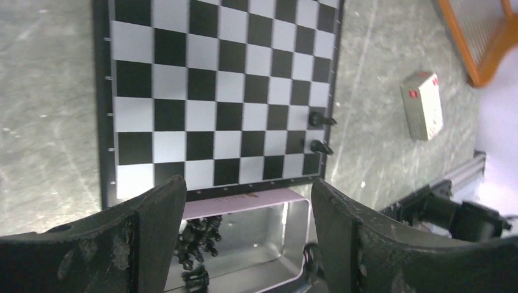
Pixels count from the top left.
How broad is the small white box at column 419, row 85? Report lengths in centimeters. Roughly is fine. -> 6
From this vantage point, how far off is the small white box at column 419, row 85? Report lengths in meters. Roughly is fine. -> 0.44
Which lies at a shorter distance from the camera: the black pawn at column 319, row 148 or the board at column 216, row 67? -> board
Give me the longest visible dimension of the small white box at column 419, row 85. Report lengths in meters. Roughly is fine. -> 0.12
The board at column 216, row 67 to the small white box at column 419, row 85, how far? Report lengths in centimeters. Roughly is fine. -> 36
